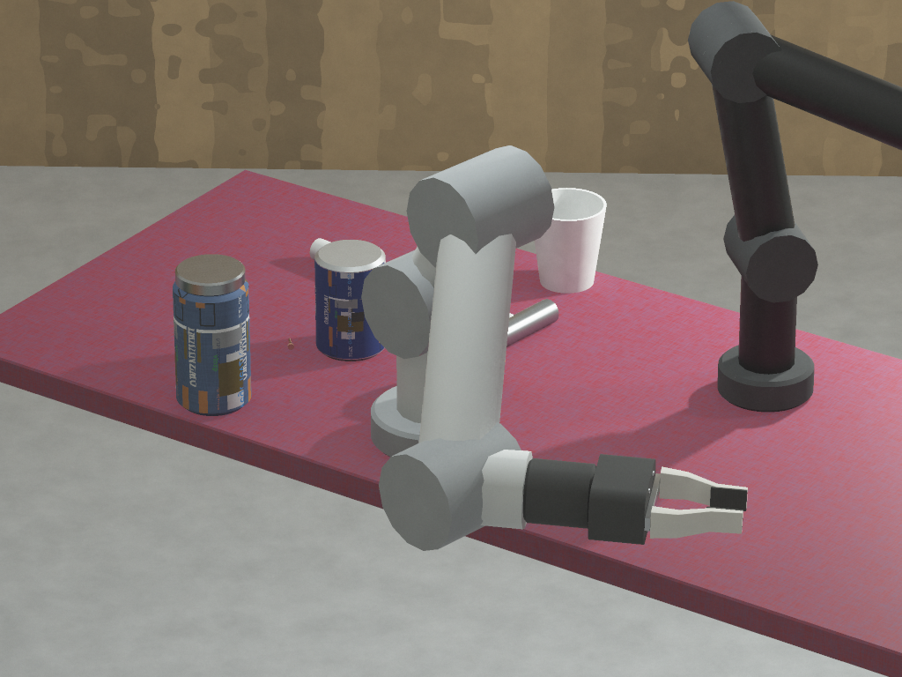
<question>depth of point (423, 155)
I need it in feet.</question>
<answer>22.6 feet</answer>
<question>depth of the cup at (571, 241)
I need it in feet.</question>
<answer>14.9 feet</answer>
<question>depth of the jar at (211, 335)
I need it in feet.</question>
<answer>14.1 feet</answer>
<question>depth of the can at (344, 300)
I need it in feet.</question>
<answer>14.5 feet</answer>
